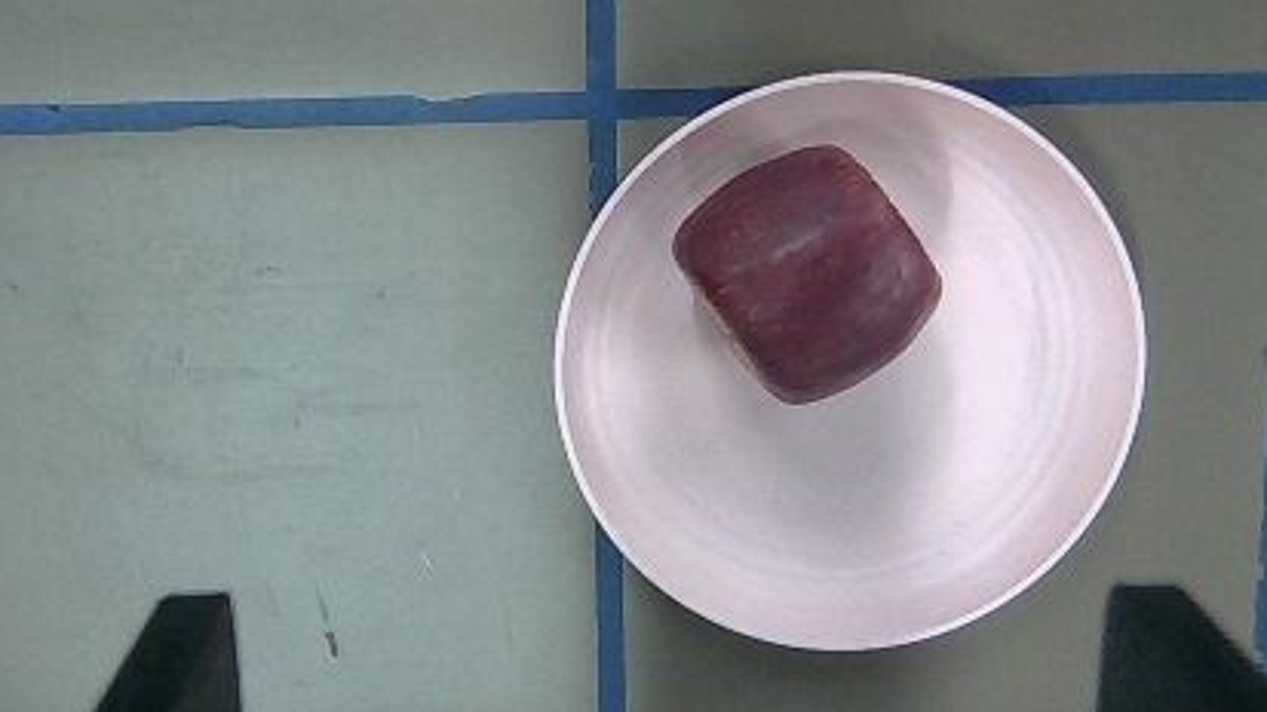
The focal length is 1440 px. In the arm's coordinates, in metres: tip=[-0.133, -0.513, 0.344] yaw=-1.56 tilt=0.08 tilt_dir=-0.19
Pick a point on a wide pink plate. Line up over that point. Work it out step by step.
Wide pink plate: pixel (866, 517)
Where the gripper would land: (605, 269)
Offset right in the picture ≈ 0.091 m
Offset up in the picture ≈ -0.091 m
Picture right, in the arm's axes = (cos(yaw), sin(yaw)) = (cos(-1.56), sin(-1.56)) = (0.011, -1.000)
Picture up, in the arm's axes = (-sin(yaw), cos(yaw)) = (1.000, 0.011)
Move = offset right × picture right + offset up × picture up = 0.091 × (0.011, -1.000) + (-0.091) × (1.000, 0.011) = (-0.090, -0.092) m
Goal = tip + move = (-0.133, -0.513) + (-0.090, -0.092) = (-0.223, -0.605) m
Distance to move = √((-0.090)² + (-0.092)²) = 0.129 m
Lined up before moving (within 0.02 m)? 0.129 ≥ 0.02, so no
